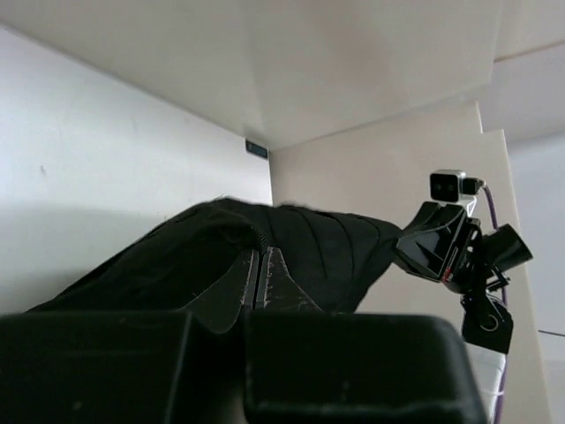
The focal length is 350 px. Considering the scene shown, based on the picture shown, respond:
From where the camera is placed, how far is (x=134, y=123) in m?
0.57

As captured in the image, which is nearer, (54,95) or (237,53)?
(54,95)

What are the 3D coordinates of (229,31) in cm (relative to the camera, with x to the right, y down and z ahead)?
(-6.6, -25.6, 48.5)

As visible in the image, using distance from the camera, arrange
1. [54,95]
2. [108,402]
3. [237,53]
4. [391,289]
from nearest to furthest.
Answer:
[108,402], [54,95], [237,53], [391,289]

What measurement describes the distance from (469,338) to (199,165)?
21.77 inches

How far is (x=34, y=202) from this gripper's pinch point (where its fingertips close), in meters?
0.40

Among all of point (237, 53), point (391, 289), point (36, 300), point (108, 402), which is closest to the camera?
point (108, 402)

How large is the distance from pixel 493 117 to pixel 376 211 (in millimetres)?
476

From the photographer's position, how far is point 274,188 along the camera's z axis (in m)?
0.97

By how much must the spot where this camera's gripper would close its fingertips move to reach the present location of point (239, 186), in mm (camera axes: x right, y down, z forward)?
(-82, -80, 674)

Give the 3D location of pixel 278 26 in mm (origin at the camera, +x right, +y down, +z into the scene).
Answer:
(3, -264, 488)

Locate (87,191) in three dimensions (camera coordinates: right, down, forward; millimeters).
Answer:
(-265, -31, 483)

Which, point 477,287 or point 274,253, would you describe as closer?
point 274,253

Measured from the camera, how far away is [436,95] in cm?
76.2

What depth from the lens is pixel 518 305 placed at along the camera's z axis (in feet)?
2.30

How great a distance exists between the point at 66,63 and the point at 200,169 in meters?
0.29

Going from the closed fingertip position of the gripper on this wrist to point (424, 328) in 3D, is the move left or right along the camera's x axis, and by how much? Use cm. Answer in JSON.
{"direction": "right", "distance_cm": 1.9}

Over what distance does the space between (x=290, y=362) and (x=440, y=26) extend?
0.64 m

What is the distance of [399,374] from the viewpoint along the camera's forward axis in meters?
0.03

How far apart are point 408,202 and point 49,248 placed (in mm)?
720

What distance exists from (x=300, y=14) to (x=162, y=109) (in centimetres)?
30.5

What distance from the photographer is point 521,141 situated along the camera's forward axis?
1.26 meters

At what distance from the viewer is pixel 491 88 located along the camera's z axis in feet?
2.64

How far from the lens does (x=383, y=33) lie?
52.9cm

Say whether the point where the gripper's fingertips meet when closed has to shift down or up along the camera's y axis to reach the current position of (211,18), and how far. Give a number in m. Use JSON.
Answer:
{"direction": "up", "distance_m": 0.275}

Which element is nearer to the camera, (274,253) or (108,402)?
(108,402)

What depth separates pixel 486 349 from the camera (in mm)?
465
